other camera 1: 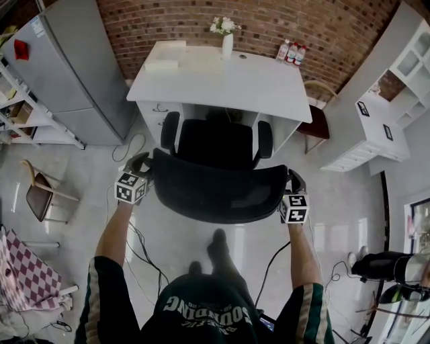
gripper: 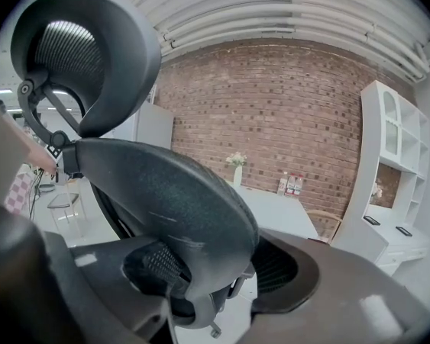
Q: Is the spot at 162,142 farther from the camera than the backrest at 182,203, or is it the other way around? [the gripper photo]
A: spot at 162,142
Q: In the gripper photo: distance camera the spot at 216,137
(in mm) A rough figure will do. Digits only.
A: 1266
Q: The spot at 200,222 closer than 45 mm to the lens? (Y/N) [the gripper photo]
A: N.
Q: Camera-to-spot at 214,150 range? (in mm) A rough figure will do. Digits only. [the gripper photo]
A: 1296
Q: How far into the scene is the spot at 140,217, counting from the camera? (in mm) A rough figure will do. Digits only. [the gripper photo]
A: 69
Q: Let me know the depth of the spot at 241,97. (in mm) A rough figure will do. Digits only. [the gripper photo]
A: 1087
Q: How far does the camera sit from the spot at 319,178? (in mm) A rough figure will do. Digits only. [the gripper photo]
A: 861
